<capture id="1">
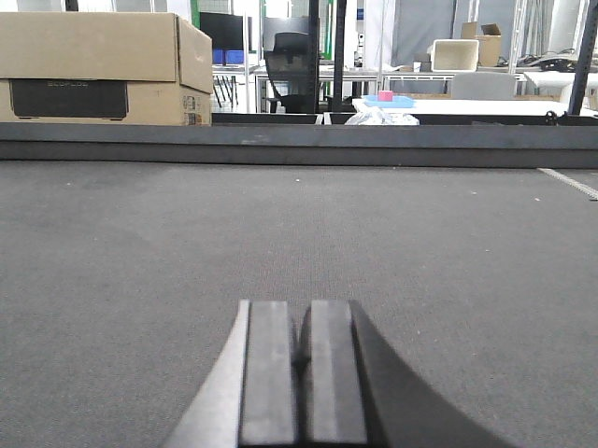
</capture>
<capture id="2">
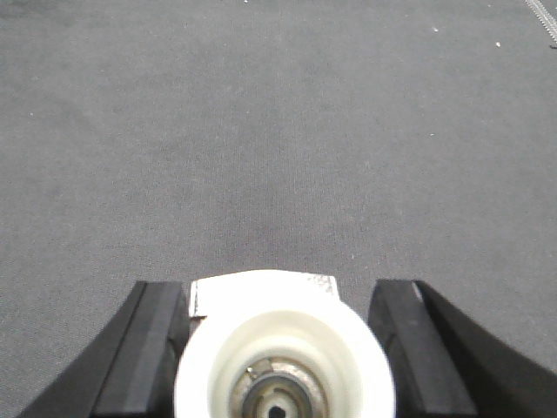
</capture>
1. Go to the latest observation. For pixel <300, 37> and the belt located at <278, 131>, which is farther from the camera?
pixel <300, 37>
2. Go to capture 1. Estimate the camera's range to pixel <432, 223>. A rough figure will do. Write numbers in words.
sixty-three centimetres
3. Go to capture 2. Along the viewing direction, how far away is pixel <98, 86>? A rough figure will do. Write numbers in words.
fifty-seven centimetres
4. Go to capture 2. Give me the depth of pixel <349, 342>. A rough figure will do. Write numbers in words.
nine centimetres
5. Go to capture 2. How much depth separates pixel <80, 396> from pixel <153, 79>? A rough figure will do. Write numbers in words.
fifty-one centimetres
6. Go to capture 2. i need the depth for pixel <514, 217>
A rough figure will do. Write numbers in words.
forty-six centimetres
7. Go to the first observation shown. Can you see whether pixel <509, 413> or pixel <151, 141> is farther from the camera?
pixel <151, 141>
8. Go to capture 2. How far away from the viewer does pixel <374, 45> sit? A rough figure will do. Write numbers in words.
sixty-five centimetres
